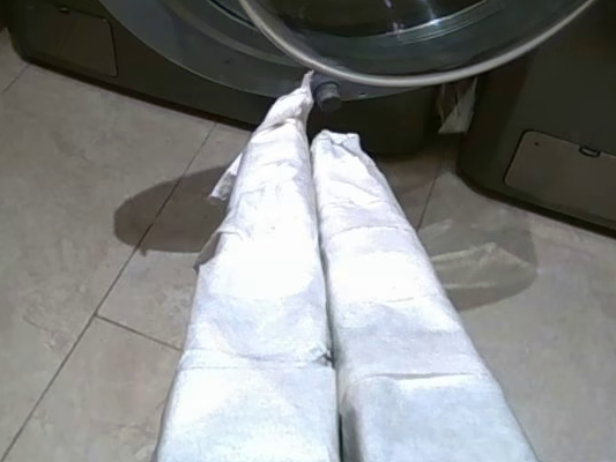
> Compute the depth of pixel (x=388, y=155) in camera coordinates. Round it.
About 113 centimeters.
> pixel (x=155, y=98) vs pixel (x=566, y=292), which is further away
Pixel (x=155, y=98).
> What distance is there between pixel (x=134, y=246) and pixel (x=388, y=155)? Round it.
About 39 centimeters.
